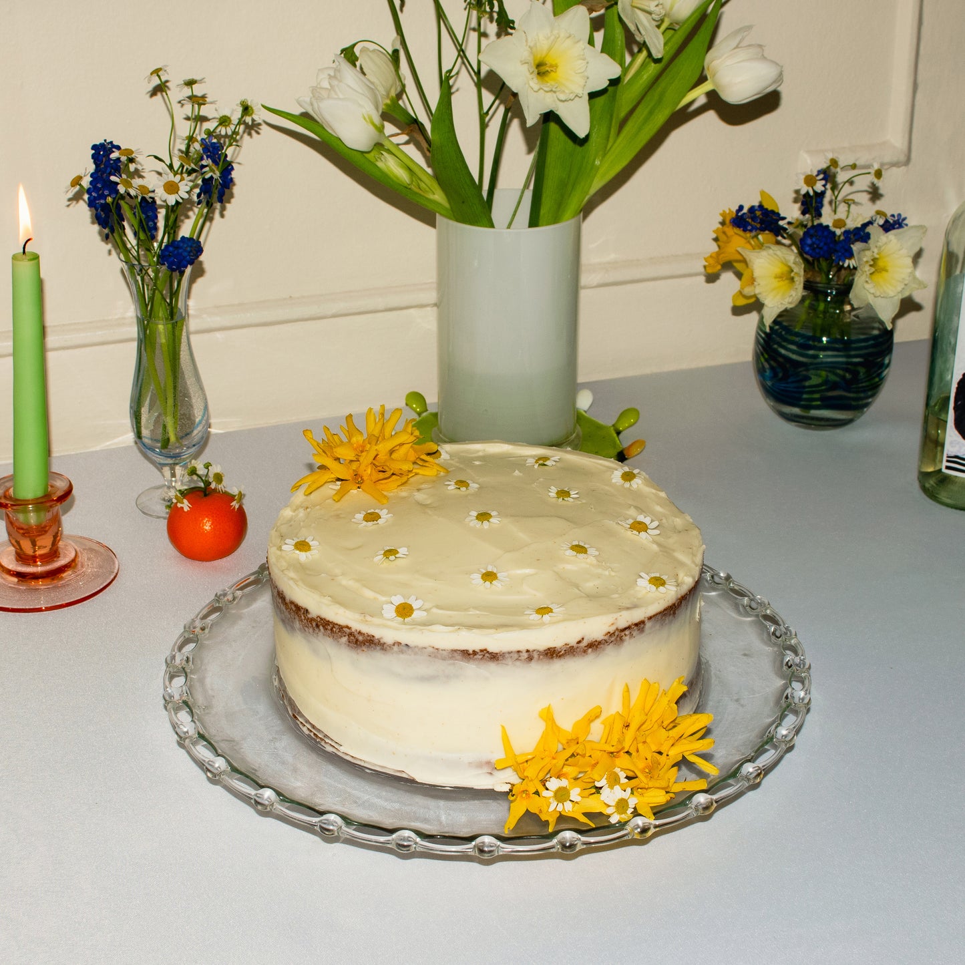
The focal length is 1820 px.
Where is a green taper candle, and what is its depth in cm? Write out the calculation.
Pixel: (30, 372)
Endpoints: (21, 187), (33, 497)
Apparent size = √((33 − 21)² + (497 − 187)²) = 310 px
Real size ≈ 17.3 cm
Depth = focal length × real size ÷ apparent size = 1820 × 17.3 ÷ 310 = 101.6 cm
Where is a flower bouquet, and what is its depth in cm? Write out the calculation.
Pixel: (163, 264)
Endpoints: (159, 515), (163, 71)
Apparent size = √((163 − 159)² + (515 − 71)²) = 444 px
Real size ≈ 28.3 cm
Depth = focal length × real size ÷ apparent size = 1820 × 28.3 ÷ 444 = 116.0 cm
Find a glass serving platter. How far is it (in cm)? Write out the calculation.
Pixel: (459, 819)
Endpoints: (179, 737), (801, 723)
Apparent size = √((801 − 179)² + (737 − 723)²) = 622 px
Real size ≈ 32.9 cm
Depth = focal length × real size ÷ apparent size = 1820 × 32.9 ÷ 622 = 96.3 cm
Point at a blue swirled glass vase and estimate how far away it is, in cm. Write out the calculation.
Pixel: (823, 359)
Endpoints: (781, 417), (863, 307)
Apparent size = √((863 − 781)² + (417 − 307)²) = 137 px
Real size ≈ 9.8 cm
Depth = focal length × real size ÷ apparent size = 1820 × 9.8 ÷ 137 = 130.2 cm
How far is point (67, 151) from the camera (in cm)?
120.6
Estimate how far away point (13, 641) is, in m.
1.065
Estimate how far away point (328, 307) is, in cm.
131.4
